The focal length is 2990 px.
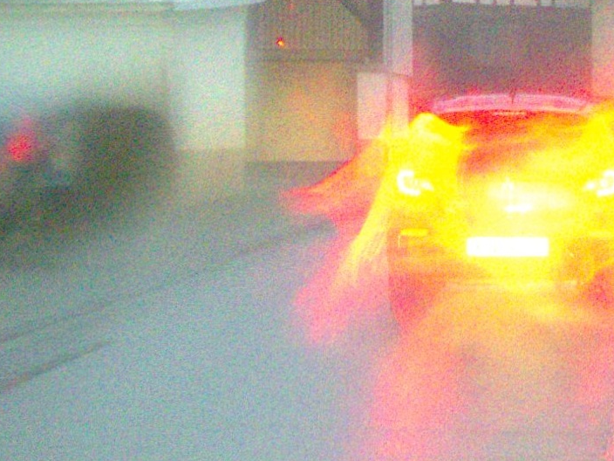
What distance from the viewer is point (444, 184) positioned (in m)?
18.8

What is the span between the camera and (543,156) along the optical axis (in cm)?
1870

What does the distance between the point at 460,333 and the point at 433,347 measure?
0.64ft

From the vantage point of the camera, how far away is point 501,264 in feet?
61.2

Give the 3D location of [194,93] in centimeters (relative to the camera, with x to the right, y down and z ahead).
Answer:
(-124, -151, 3320)

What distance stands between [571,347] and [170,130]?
12935 millimetres

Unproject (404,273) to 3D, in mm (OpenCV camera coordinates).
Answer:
(607, 269, 18680)

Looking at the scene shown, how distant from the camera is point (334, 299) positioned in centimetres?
1878

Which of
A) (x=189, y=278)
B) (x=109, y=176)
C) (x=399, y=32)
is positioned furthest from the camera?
(x=399, y=32)

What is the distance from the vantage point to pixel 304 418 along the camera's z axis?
1342cm

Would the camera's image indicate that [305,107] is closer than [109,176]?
No

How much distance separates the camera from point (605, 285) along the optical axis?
19.1 meters

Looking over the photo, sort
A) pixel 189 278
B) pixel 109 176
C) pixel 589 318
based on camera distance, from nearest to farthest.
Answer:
pixel 589 318 → pixel 189 278 → pixel 109 176

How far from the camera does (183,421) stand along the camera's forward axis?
1329 centimetres

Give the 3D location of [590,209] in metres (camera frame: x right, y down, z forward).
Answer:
(1.77, -0.13, 18.64)

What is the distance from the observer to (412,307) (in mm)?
18668

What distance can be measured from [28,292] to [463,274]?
6037 millimetres

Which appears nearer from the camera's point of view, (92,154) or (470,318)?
(470,318)

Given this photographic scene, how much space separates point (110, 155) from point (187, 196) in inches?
151

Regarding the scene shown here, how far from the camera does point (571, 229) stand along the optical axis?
1861 cm

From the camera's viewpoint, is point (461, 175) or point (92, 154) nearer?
point (461, 175)

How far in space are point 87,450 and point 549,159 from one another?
22.9ft

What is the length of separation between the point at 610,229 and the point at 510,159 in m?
0.76
